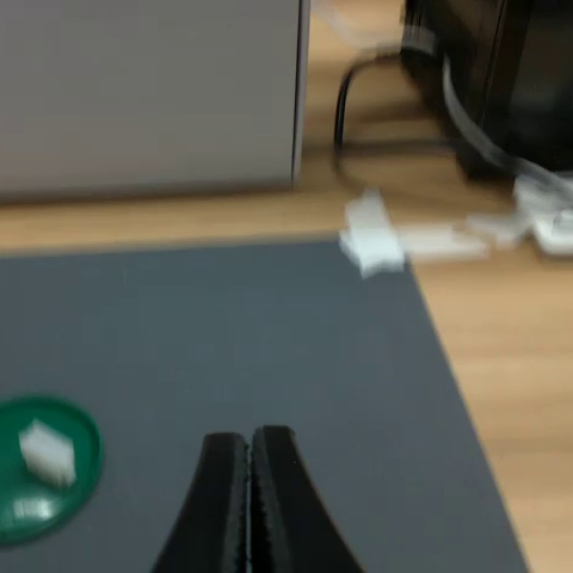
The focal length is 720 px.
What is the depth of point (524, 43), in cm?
53.9
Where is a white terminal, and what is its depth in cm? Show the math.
Location: (45, 448)
Edge pixels: (19, 438), (74, 470)
Apparent size = sqrt((74 - 19)**2 + (470 - 438)**2) = 64 px
Real size ~ 3.4 cm
Distance = focal length * real size / apparent size = 720 * 3.4 / 64 = 38.2 cm
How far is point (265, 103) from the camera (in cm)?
56.9
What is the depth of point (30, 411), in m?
0.41
